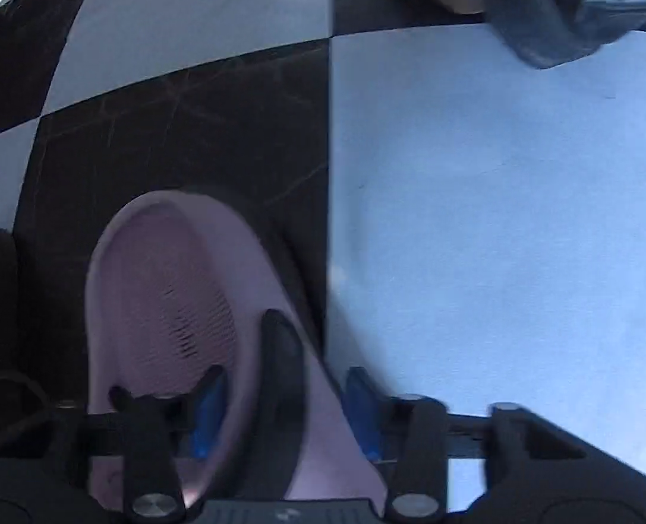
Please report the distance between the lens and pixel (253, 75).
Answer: 265 mm
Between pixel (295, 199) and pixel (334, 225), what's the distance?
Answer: 27 mm
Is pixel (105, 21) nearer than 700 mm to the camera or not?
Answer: yes
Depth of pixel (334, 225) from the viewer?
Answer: 227 mm
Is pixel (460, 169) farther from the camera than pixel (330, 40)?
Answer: no
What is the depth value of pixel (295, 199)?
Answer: 236 mm
